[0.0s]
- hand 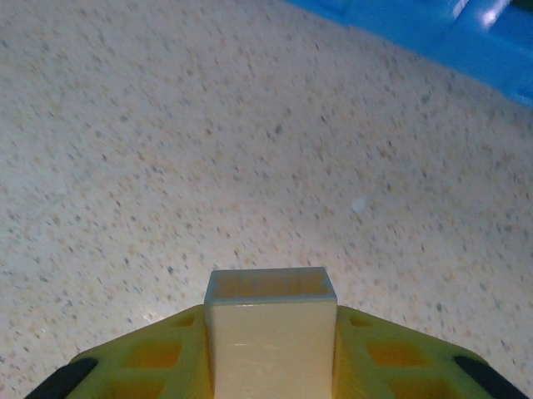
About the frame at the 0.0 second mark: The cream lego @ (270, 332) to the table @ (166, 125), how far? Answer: 155 millimeters
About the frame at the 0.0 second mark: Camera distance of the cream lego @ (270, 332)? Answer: 78 millimeters
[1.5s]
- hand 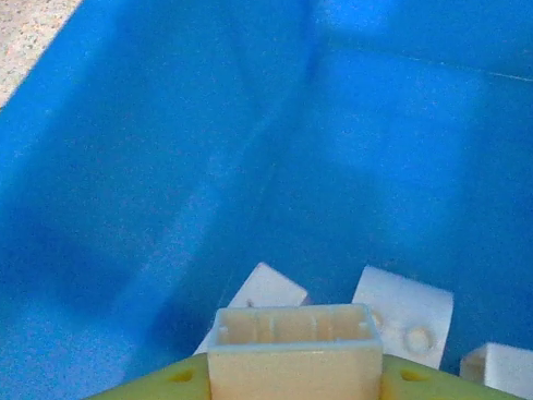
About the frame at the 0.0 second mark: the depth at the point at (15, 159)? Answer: 204 millimeters
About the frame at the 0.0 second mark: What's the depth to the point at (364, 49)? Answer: 188 millimeters
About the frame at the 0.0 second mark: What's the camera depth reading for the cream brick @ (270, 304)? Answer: 76 millimeters
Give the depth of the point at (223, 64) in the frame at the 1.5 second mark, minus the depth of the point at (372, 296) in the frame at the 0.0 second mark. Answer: -51 millimeters
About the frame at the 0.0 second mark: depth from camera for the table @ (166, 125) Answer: 197 millimeters
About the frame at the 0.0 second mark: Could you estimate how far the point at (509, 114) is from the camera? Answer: 180 millimeters
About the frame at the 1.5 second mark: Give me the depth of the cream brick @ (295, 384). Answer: 75 millimeters
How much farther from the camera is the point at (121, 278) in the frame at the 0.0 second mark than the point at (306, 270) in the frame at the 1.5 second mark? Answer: 27 millimeters
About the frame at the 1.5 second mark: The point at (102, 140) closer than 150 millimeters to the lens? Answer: yes
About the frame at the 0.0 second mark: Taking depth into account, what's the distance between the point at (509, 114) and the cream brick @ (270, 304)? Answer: 186 millimeters
